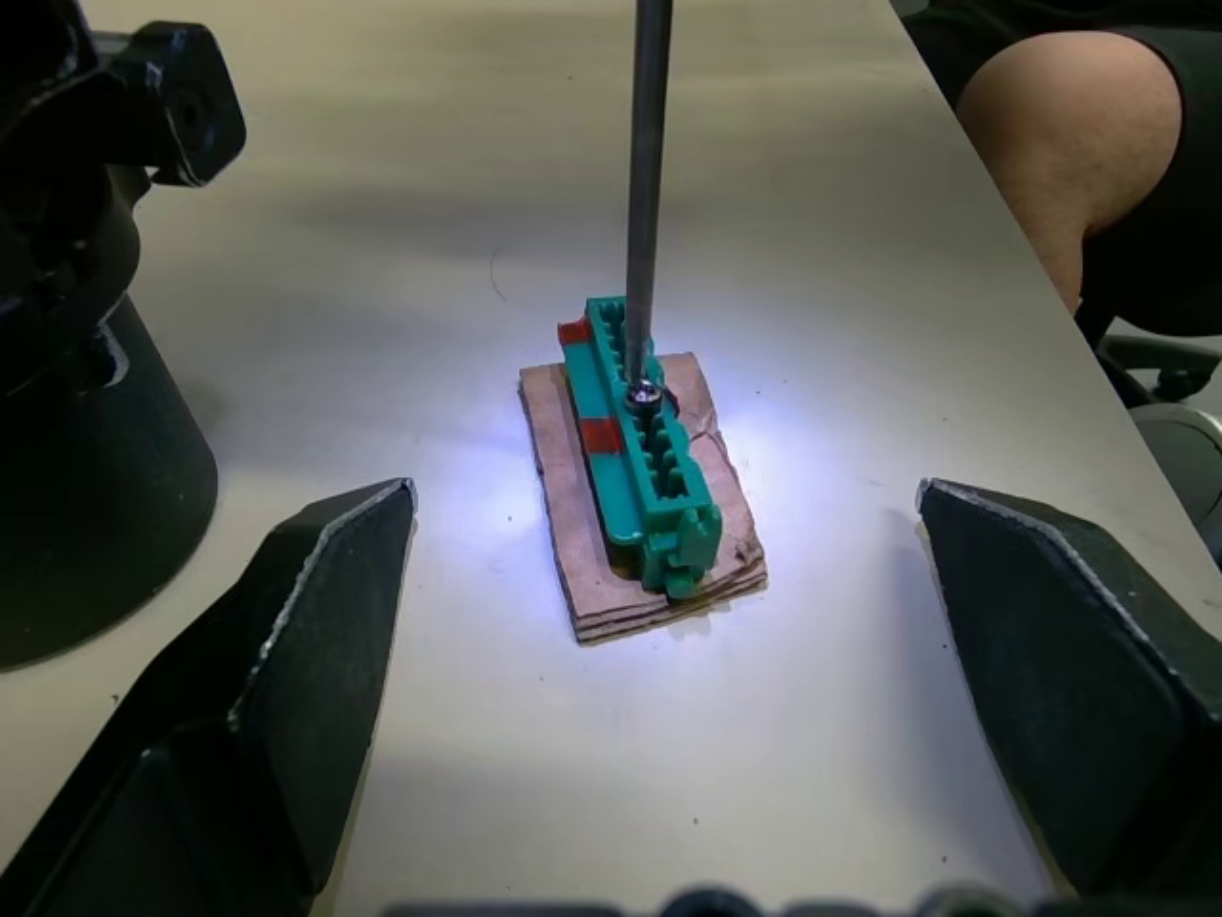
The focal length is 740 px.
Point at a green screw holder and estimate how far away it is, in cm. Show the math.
Location: (659, 514)
Endpoints: (591, 468), (682, 429)
Span in pixels = √((682 - 591)² + (468 - 429)²) = 99 px
True span ≈ 1.3 cm
Depth = focal length · true span / span in pixels = 740 · 1.3 / 99 = 9.7 cm
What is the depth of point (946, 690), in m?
0.09
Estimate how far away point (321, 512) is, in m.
0.08
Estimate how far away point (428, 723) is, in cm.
8.8
